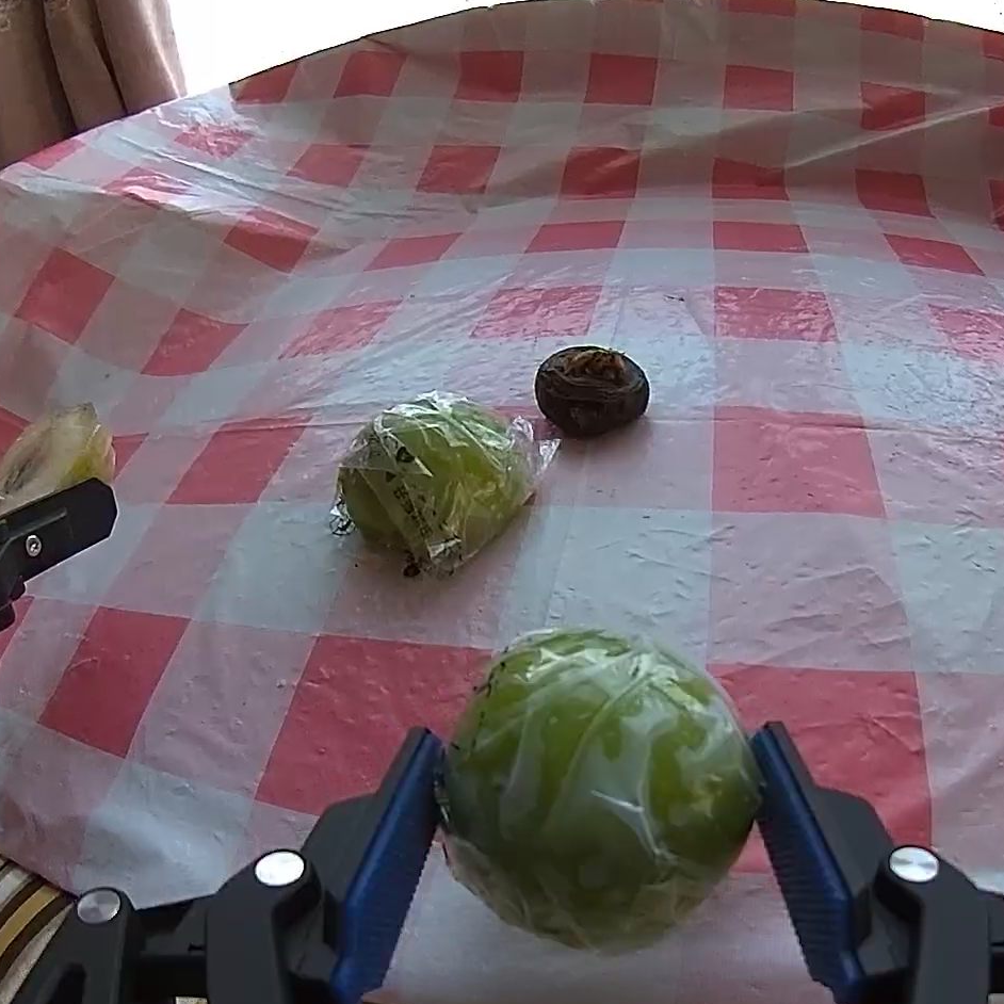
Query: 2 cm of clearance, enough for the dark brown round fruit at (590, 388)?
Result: nope
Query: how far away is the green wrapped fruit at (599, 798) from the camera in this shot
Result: Roughly 9.1 cm.
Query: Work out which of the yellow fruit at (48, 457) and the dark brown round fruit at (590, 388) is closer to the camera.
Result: Should be the yellow fruit.
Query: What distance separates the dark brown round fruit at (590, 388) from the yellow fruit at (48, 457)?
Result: They're about 18.5 cm apart.
